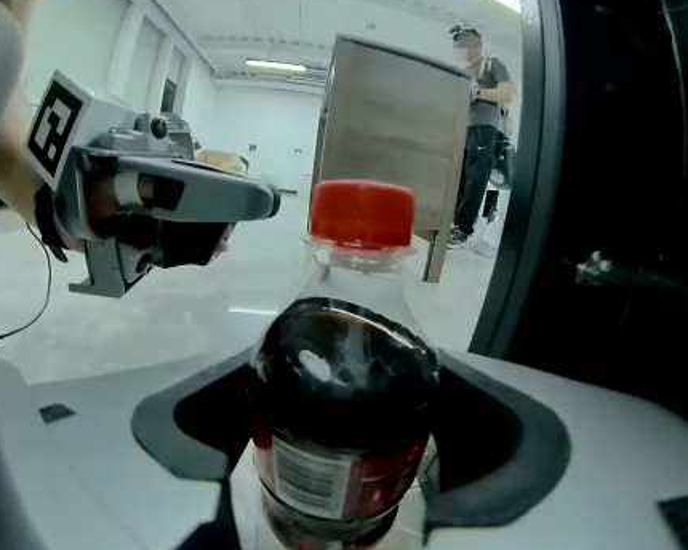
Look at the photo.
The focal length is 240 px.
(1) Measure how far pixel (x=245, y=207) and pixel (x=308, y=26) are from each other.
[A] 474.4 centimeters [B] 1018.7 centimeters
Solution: A
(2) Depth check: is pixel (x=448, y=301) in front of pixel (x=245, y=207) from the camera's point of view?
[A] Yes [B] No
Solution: B
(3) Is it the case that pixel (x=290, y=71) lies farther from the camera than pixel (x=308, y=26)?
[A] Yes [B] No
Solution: A
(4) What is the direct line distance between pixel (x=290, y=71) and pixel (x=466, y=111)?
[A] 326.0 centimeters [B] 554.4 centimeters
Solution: B
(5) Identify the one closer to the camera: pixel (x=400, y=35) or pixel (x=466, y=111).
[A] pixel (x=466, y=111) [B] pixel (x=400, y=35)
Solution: A
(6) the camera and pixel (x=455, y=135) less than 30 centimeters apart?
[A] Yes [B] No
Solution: B
